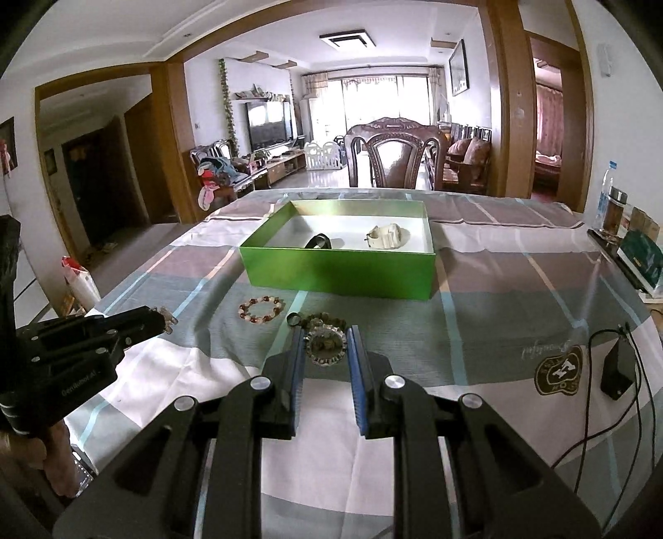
From the viewpoint of this photo, pixel x=157, y=314 is 16.0 centimetres away.
The estimated depth of pixel x=185, y=371 from the camera is 26.1 centimetres.
From the lens, pixel x=359, y=167 is about 116.3 centimetres away.
The z-distance from the camera to pixel x=261, y=106 is 394.4 centimetres.
